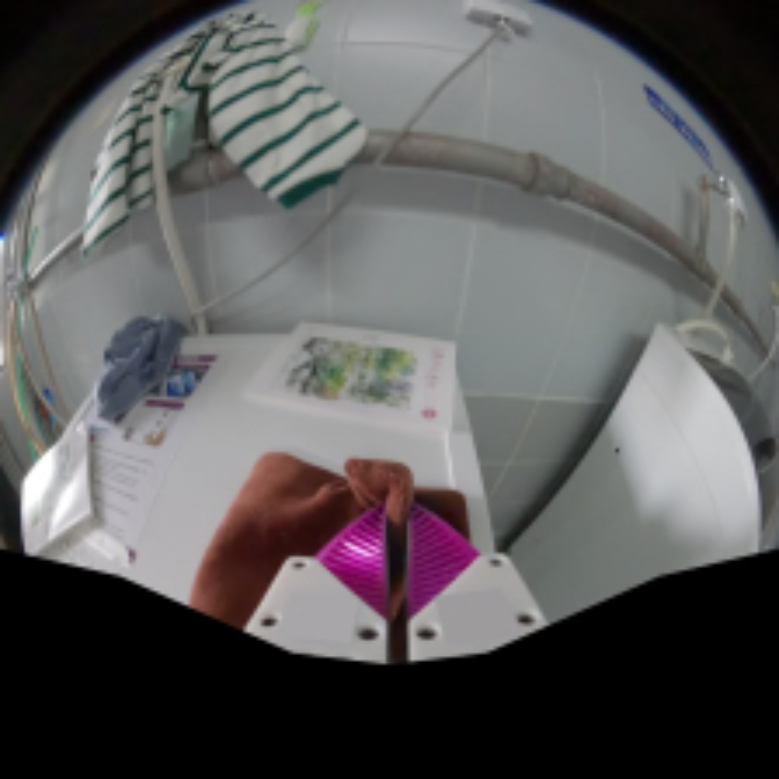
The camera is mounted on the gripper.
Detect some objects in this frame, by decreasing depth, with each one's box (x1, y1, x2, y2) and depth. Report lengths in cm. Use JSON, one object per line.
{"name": "white illustrated book", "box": [247, 323, 456, 431], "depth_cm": 35.9}
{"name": "gray metal pipe", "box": [31, 132, 769, 355], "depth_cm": 23.8}

